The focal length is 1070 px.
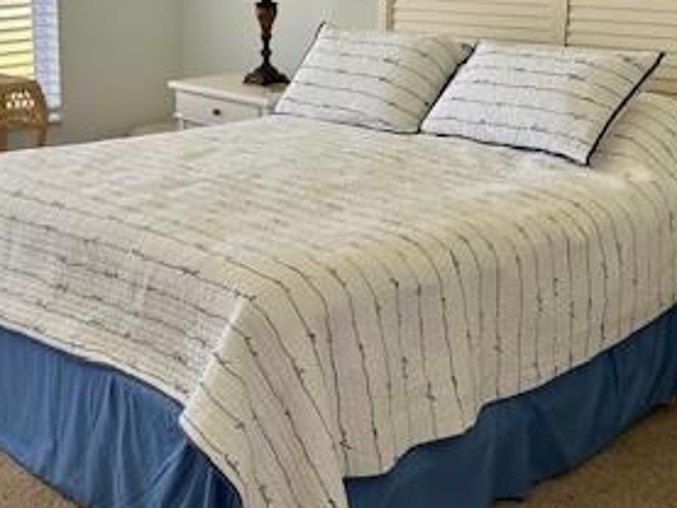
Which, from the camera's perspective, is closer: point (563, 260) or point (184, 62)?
point (563, 260)

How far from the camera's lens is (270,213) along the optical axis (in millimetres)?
2528

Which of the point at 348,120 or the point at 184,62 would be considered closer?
the point at 348,120

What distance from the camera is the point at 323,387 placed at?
83.4 inches

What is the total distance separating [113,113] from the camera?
5075 mm

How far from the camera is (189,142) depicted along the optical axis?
3.28 metres

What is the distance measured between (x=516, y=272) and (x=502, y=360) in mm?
199

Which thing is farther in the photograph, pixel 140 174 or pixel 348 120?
pixel 348 120

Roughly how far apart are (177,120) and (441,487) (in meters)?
2.78

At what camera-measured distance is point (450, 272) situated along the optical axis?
236 centimetres

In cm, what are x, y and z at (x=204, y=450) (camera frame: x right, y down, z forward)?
(-25, 36, 200)

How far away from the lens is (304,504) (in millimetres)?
2110

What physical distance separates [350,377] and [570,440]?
852mm

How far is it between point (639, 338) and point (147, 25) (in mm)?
3008

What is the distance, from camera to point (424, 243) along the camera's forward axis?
237 cm

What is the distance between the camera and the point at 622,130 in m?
3.19

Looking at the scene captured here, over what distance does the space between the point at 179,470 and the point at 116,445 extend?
0.82ft

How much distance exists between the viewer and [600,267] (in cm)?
273

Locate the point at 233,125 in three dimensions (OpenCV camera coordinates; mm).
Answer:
(-354, -432, 3574)

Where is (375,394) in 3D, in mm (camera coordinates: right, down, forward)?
(67, 279, 2212)

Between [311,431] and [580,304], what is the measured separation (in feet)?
2.91

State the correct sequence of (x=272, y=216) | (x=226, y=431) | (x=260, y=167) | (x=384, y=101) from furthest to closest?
(x=384, y=101) → (x=260, y=167) → (x=272, y=216) → (x=226, y=431)

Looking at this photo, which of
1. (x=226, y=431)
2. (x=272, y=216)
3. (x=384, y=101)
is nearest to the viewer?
(x=226, y=431)
